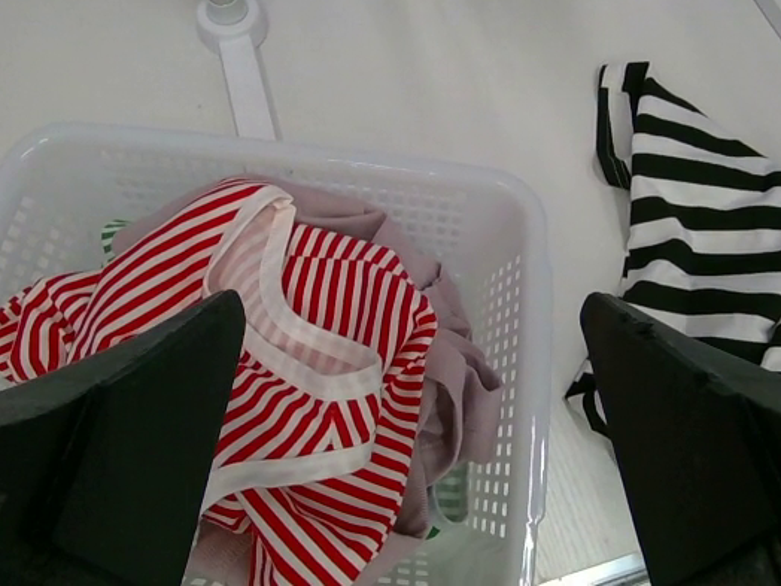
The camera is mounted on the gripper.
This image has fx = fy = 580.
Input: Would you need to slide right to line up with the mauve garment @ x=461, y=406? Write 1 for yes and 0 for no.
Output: 1
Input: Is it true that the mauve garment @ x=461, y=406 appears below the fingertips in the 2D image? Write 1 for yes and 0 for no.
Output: 1
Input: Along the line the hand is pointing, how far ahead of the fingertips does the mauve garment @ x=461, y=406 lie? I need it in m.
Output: 0.052 m
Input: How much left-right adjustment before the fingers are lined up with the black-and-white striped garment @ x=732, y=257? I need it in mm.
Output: right 234 mm
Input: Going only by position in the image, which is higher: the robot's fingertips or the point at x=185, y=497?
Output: the robot's fingertips
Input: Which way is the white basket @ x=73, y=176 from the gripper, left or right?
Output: left
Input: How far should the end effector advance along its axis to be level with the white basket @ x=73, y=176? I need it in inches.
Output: 7.7 in
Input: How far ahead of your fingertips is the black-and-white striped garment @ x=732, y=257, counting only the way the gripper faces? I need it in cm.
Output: 19.1 cm
